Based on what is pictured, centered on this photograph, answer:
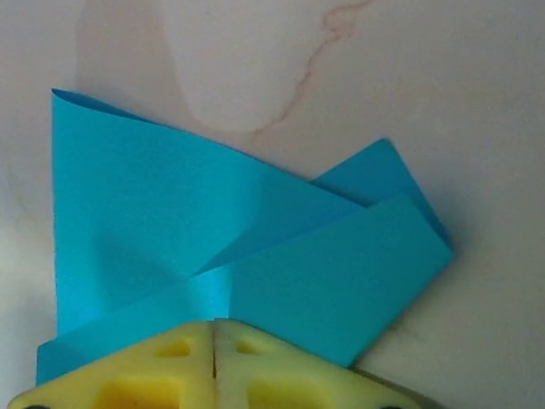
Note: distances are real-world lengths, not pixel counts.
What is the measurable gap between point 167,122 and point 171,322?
1.51 inches

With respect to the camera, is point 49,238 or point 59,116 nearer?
point 59,116

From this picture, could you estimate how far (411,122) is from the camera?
63 mm

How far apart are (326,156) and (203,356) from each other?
0.033 m

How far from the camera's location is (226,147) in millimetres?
82

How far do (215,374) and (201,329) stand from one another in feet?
0.044

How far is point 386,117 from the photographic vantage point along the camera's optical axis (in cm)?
6.5

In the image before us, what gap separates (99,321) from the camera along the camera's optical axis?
117 mm

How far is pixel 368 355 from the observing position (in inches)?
3.02

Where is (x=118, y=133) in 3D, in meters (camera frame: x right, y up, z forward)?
(-0.028, 0.013, 0.096)

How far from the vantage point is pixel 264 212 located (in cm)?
8.0

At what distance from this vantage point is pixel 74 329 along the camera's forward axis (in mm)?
125

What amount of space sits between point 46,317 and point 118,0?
9.4cm

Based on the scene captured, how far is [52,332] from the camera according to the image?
0.476 ft

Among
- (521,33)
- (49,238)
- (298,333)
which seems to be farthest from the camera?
(49,238)

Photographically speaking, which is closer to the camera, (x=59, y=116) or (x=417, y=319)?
(x=417, y=319)

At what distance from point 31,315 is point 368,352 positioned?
0.113 metres

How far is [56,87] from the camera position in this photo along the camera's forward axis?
0.111m

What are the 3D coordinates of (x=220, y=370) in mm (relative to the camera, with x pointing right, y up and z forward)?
(-7, -22, 75)

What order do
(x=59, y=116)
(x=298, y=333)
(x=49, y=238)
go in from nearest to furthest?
(x=298, y=333) < (x=59, y=116) < (x=49, y=238)

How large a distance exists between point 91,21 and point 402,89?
6.4 centimetres

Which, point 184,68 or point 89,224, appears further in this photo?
point 89,224

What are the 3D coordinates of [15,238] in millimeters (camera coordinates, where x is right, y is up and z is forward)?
(-73, -10, 146)
